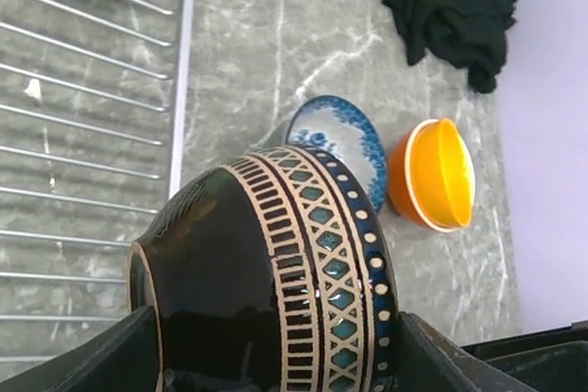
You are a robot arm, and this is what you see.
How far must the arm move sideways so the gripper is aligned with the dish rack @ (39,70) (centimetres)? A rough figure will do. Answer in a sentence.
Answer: The sideways correction needed to align the end effector with the dish rack @ (39,70) is 17 cm left.
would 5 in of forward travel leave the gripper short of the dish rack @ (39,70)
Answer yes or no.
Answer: Yes
